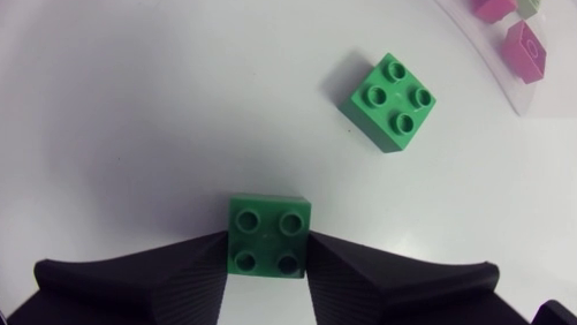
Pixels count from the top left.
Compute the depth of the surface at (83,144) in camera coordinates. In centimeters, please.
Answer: That's 11 cm.
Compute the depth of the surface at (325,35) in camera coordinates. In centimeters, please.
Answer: That's 12 cm.
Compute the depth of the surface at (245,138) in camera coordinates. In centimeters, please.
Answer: That's 12 cm.
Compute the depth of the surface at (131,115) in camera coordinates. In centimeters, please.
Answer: That's 11 cm.
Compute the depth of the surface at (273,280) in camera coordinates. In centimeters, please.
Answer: That's 12 cm.
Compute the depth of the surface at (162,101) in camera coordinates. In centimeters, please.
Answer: That's 11 cm.
